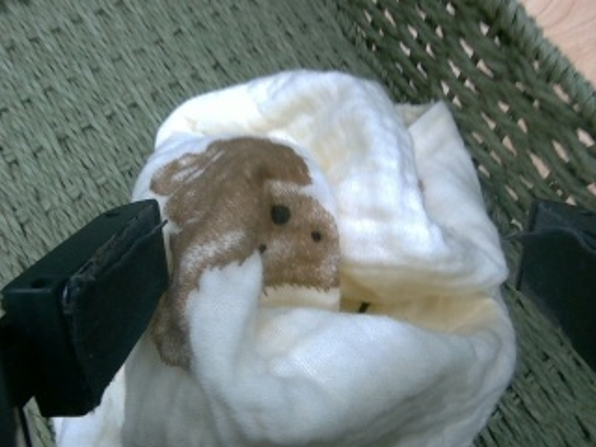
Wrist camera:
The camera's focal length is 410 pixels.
Along the optical axis, the point at <587, 45> is offset behind the point at <90, 198> by 2.9 cm.
Of the point at <135, 246> and the point at <62, 228>, the one farther from the camera is the point at <62, 228>.
The segment joining the point at <43, 224> and the point at <135, 246> has a length of 10.1 cm.
The point at <587, 272> lies at roughly 7.4 cm from the camera.
Taking depth into account, the point at <587, 272> and the point at <97, 47> are 19.9 cm apart.
Seen from the camera, the point at <43, 224> lies at a depth of 15.7 cm.
